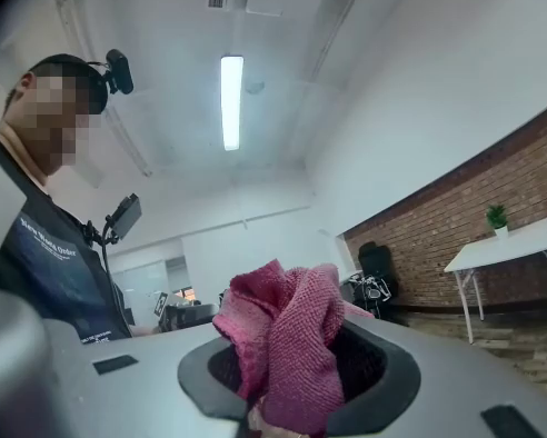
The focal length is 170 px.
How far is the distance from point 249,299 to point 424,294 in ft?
8.153

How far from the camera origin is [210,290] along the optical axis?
247.4 cm

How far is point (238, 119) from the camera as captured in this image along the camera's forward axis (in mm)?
1884

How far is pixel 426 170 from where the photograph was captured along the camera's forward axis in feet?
3.915

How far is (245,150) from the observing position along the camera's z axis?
2847 mm

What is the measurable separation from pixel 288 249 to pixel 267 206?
2.877 feet

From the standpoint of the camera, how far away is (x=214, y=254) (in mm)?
2678

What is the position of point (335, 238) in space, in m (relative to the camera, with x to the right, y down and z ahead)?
(1.147, 0.358, 2.973)

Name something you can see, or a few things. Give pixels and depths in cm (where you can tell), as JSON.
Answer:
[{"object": "flower pot", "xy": [497, 219]}, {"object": "cloth", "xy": [285, 339], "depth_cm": 7.0}]

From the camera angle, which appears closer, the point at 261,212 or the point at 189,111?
the point at 189,111

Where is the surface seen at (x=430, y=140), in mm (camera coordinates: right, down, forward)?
(1399, -764, 1077)

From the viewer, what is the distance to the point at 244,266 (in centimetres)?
267.8

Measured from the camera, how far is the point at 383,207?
180.9 cm

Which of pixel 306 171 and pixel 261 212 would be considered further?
pixel 306 171

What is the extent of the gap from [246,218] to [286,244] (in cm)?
82.9

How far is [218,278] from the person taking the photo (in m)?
2.555

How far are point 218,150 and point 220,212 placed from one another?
3.808 ft

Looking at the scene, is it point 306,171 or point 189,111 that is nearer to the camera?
point 189,111
